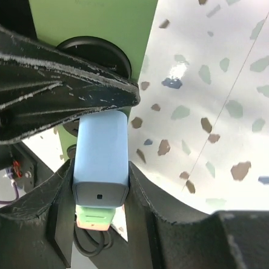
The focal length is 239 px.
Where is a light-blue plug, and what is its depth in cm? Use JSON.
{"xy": [99, 155], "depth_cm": 12.0}
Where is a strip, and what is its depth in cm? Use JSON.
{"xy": [92, 15], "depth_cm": 8.7}
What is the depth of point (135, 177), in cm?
11.0
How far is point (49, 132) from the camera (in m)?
0.396
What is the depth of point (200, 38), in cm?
18.5
